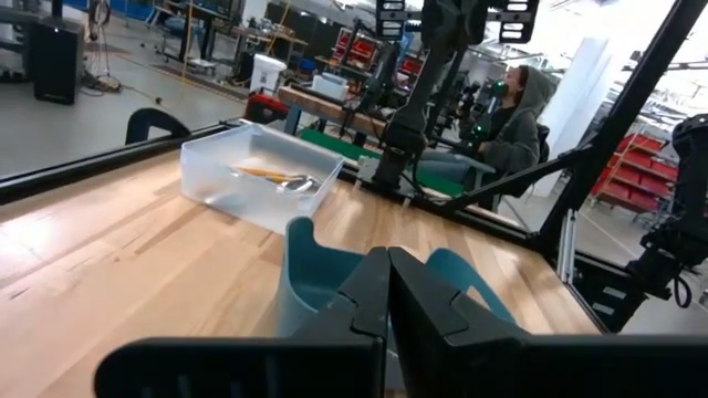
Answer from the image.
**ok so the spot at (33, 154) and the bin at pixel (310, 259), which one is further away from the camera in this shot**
That's the spot at (33, 154).

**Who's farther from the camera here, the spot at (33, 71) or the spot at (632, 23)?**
I'd go with the spot at (632, 23).

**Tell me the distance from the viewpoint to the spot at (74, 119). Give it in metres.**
About 2.69 meters.

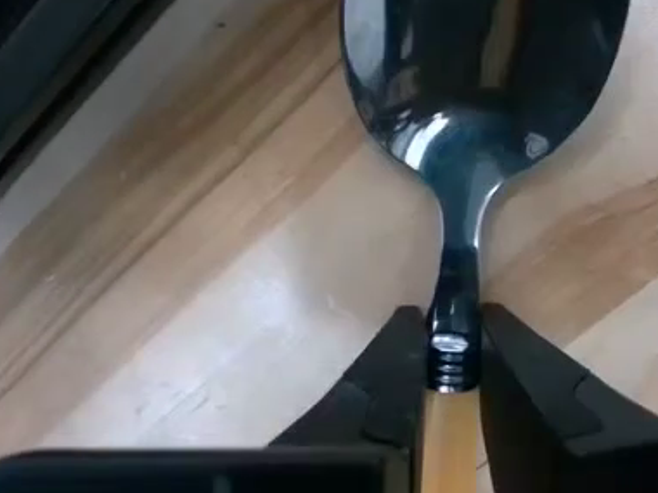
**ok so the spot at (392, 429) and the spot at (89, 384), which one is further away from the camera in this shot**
That's the spot at (89, 384).

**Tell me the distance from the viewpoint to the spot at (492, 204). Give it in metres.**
About 0.09 meters.

